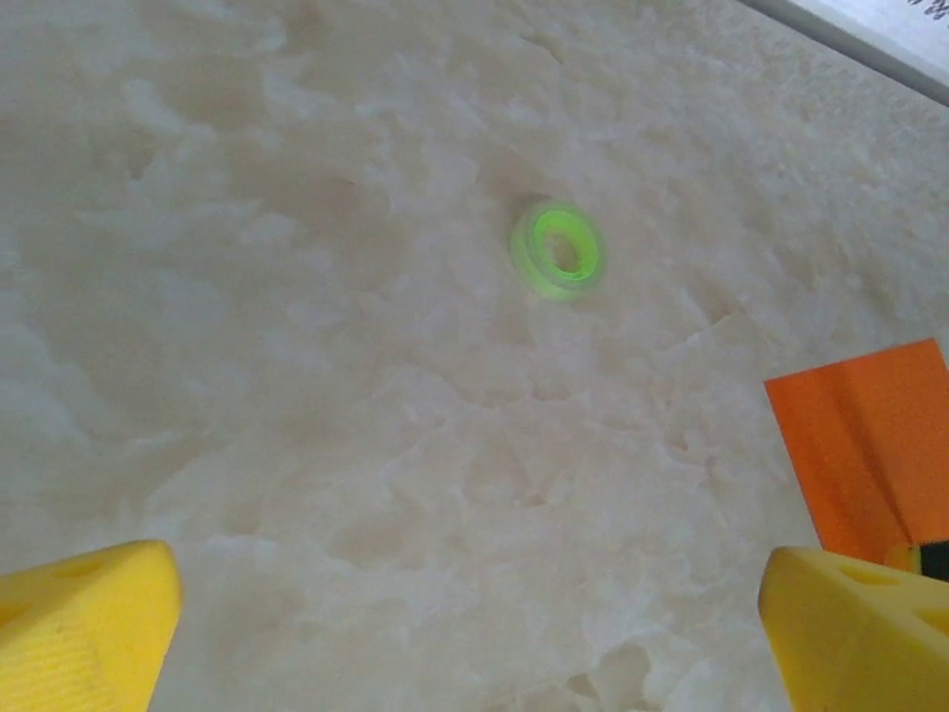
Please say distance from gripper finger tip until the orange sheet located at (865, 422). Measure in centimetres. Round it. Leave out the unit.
35
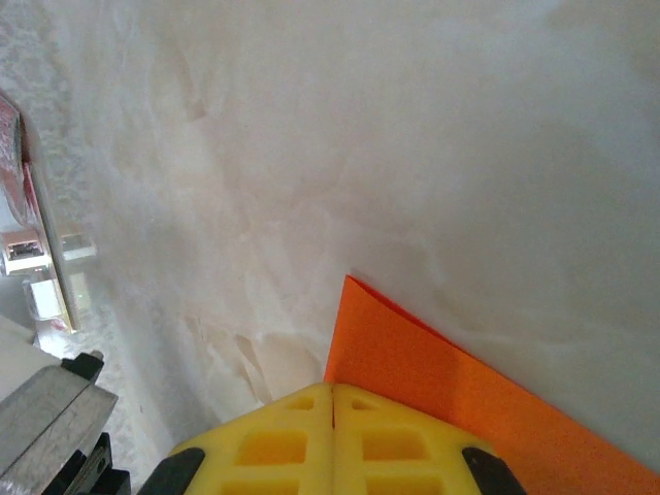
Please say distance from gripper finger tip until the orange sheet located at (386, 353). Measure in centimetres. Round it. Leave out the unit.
2
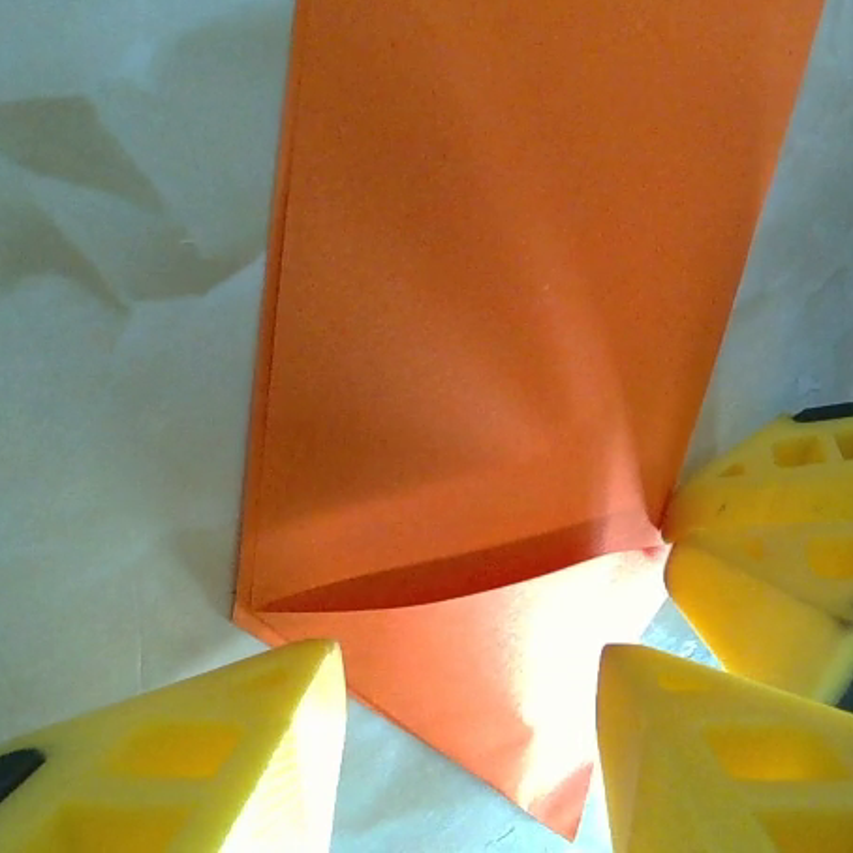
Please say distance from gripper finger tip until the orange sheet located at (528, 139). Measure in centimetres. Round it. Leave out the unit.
7
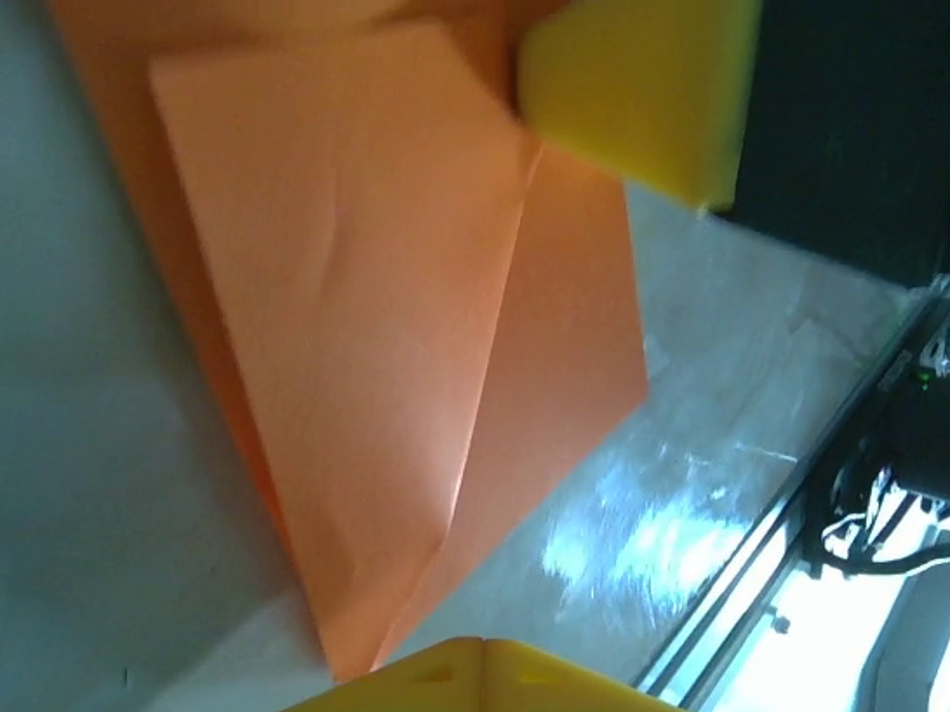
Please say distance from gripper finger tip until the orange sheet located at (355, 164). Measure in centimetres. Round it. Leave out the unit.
7
